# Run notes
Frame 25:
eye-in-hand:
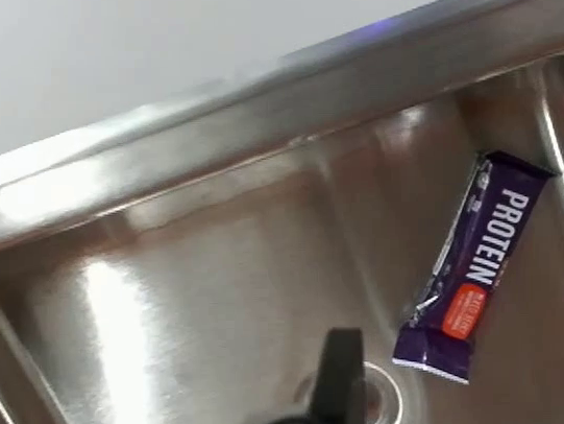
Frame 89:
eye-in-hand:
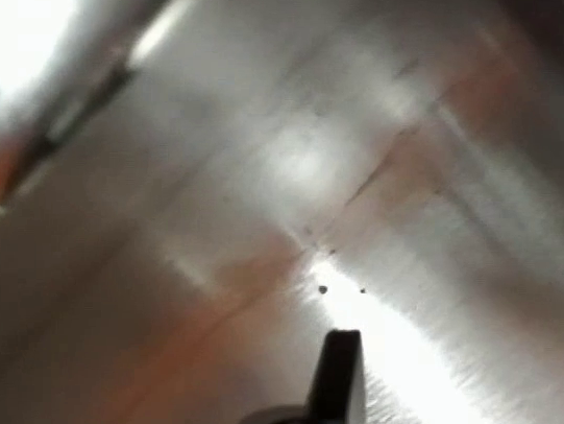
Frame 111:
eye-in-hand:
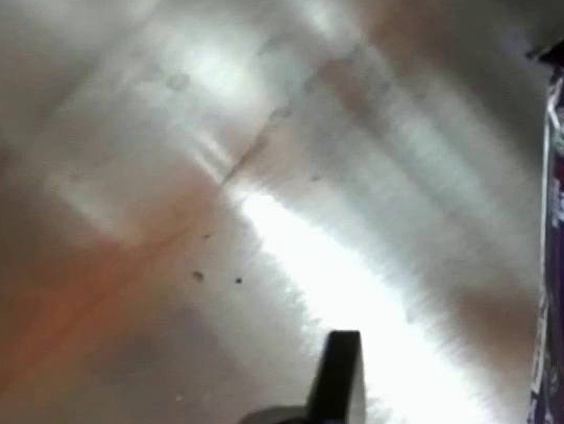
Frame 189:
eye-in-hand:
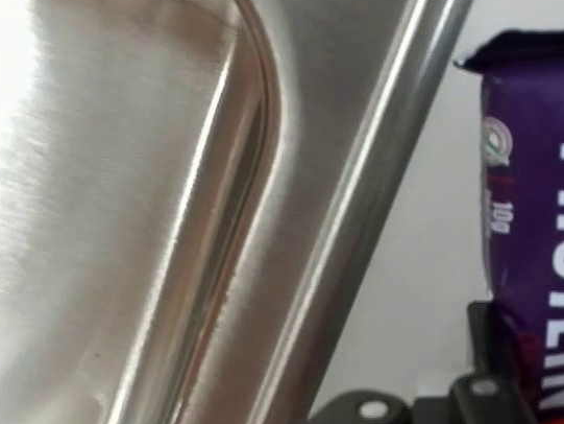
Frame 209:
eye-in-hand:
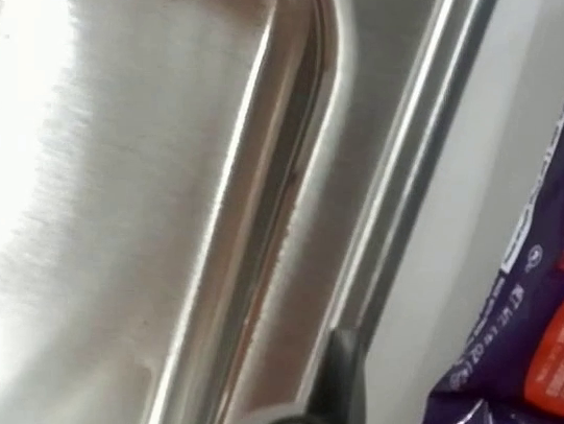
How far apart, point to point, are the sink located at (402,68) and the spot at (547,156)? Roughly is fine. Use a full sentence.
In the real scene, the sink located at (402,68) and the spot at (547,156) are separated by 4 cm, point to point.
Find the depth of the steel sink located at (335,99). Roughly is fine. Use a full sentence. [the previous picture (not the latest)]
Seen from the camera, the steel sink located at (335,99) lies at a depth of 19 cm.
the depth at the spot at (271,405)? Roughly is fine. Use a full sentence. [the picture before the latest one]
The spot at (271,405) appears at a camera distance of 21 cm.
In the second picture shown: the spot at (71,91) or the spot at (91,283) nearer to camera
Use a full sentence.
Of the spot at (71,91) and the spot at (91,283), nearest the camera position is the spot at (71,91).
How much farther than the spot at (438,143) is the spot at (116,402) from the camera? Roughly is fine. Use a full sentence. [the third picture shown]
The distance from the camera to the spot at (116,402) minus the distance to the spot at (438,143) comes out to 5 cm.
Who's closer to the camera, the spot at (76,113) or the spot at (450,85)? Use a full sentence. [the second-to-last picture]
Depth-wise, of the spot at (76,113) and the spot at (450,85), the nearer is the spot at (450,85).
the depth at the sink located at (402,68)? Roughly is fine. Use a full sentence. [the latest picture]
The z-distance from the camera to the sink located at (402,68) is 19 cm.
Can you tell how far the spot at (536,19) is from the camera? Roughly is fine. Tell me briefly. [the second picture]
The depth of the spot at (536,19) is 17 cm.
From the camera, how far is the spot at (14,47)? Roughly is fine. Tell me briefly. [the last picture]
The spot at (14,47) sits 33 cm from the camera.
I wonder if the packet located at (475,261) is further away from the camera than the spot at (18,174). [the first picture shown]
yes
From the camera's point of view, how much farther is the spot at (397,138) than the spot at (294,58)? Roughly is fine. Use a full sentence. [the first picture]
Subtracting the depth of the spot at (294,58) from that of the spot at (397,138) gives 11 cm.
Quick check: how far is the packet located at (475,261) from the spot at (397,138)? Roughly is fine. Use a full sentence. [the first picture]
The straight-line distance between the packet located at (475,261) and the spot at (397,138) is 8 cm.
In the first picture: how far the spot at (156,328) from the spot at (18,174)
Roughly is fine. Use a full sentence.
The vector from the spot at (156,328) to the spot at (18,174) has a length of 16 cm.
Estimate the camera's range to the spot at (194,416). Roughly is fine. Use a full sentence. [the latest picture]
The picture puts the spot at (194,416) at a depth of 33 cm.
